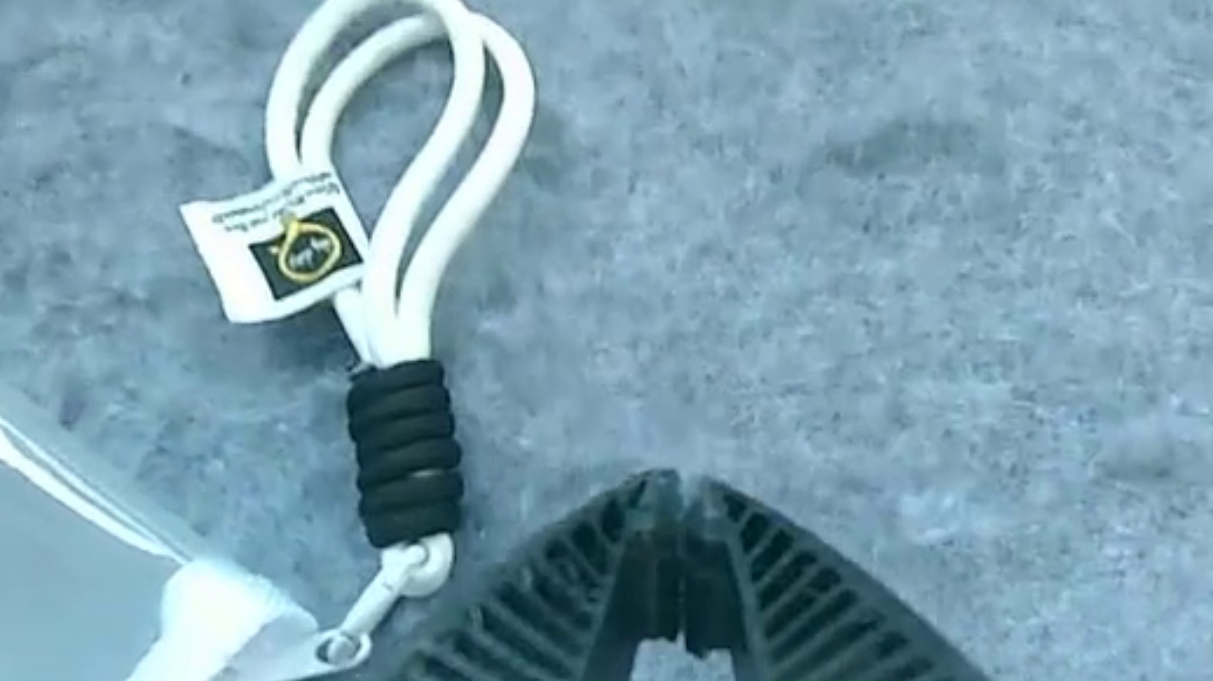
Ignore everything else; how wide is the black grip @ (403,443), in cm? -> Roughly 1.7 cm.
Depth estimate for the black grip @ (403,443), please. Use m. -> Somewhere near 0.180 m.
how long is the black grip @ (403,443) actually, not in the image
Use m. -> Estimated 0.030 m.
